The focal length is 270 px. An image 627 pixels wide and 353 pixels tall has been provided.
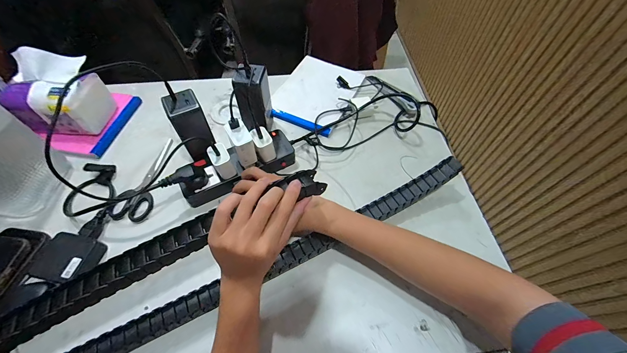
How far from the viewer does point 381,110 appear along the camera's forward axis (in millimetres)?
594

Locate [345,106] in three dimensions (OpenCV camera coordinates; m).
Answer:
(0.070, -0.152, 0.580)

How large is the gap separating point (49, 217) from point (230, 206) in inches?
15.28

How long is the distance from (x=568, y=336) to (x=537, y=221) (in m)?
1.001

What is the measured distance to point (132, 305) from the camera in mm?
366

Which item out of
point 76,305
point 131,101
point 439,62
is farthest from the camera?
point 439,62

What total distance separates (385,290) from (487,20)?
1582 millimetres

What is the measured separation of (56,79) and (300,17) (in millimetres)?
599

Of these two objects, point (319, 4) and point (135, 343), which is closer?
point (135, 343)

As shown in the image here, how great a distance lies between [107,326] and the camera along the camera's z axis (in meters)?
0.343

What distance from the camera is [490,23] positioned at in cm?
134.2

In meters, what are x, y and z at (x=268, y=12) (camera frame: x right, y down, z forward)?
(-0.137, -0.492, 0.804)

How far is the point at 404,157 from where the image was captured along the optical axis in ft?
1.719

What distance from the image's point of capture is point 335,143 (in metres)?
0.529

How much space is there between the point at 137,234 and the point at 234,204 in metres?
0.254

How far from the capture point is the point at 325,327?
0.358 metres

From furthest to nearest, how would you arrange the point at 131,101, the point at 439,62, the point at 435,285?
1. the point at 439,62
2. the point at 131,101
3. the point at 435,285

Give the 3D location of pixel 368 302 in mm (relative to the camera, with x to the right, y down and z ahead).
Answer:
(77, 176, 374)

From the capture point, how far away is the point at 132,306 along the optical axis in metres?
0.366

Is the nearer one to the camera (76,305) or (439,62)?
(76,305)

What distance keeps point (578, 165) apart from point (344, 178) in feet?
2.857

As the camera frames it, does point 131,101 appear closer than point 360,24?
Yes

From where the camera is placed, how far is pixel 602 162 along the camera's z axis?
0.789m
